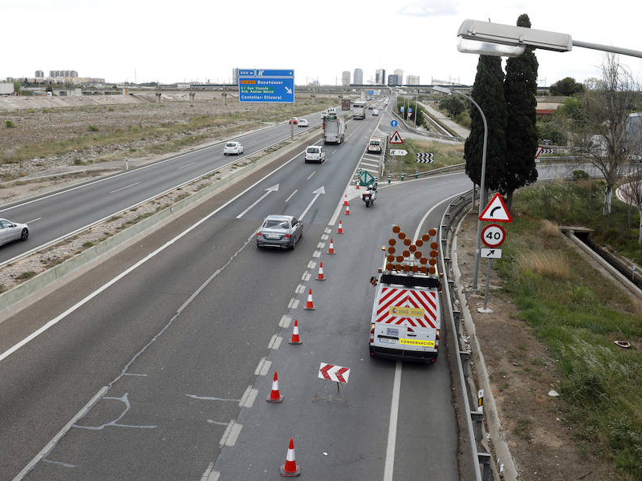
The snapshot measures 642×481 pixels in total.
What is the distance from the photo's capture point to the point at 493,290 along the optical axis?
19562 millimetres

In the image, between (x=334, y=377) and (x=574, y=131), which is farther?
(x=574, y=131)

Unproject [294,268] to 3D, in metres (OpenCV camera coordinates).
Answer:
(-1.07, 1.13, 21.24)

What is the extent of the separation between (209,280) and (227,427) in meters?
9.23

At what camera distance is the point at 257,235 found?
2374 centimetres

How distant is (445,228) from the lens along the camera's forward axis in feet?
87.7

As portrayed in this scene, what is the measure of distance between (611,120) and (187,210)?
24.8 metres

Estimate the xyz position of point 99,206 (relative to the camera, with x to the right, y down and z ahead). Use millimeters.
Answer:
(-12793, -1964, 30535)

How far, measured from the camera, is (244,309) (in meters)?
16.9

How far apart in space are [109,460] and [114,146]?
176 feet

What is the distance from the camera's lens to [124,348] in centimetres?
1394

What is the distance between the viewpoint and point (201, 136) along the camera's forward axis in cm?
6796

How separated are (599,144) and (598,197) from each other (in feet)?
20.1

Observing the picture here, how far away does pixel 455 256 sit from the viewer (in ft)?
77.4

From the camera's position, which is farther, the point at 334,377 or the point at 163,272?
the point at 163,272

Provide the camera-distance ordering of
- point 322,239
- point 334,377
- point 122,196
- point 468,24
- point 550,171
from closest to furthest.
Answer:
point 468,24, point 334,377, point 322,239, point 122,196, point 550,171

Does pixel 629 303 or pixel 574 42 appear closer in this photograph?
pixel 574 42

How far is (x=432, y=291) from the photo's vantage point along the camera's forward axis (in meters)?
13.7

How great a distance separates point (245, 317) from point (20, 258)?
10.7m

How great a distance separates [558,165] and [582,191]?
804 inches

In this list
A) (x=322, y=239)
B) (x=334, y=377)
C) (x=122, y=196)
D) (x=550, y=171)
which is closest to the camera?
(x=334, y=377)

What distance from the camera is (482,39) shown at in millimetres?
6752

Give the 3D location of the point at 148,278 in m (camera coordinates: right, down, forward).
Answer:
(-6.24, 1.38, 19.23)
